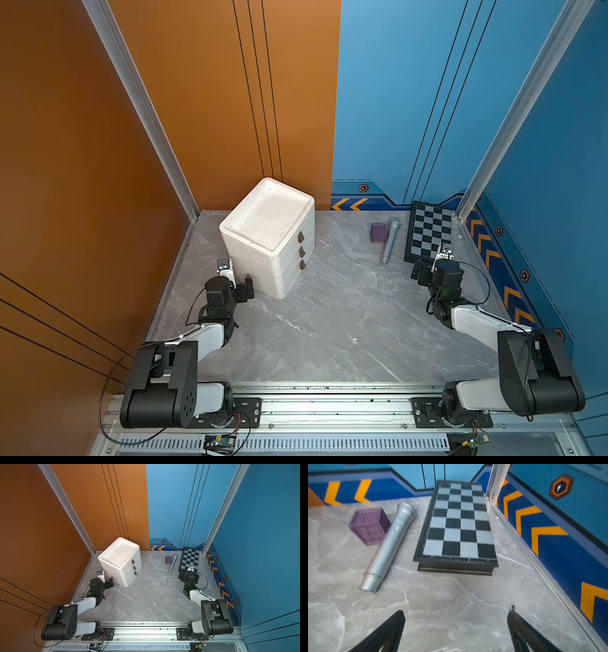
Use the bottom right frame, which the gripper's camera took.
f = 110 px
The purple cube at column 369, row 525 sits 243 mm from the gripper's fingertips.
In the left-right direction, the folded chessboard at column 459, row 525 is displaced from the claw by 7 mm right.
To point straight at the folded chessboard at column 459, row 525, the robot's hand shifts in its camera picture up.
The end effector reaches the silver microphone-like tube at column 389, row 547 with its fingertips after moving 136 mm left, 8 mm up and 136 mm forward.
The folded chessboard at column 459, row 525 sits 242 mm from the camera.
